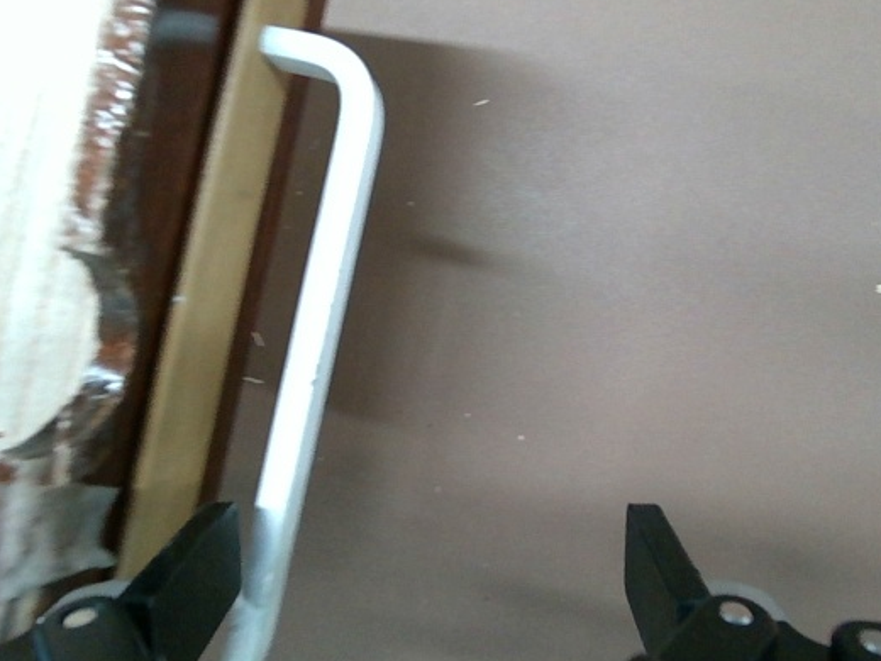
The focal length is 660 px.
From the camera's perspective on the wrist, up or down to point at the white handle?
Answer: Up
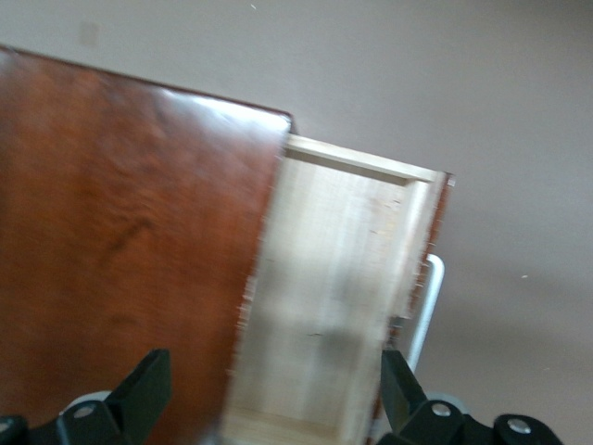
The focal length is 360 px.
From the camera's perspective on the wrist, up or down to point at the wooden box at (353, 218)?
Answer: Up
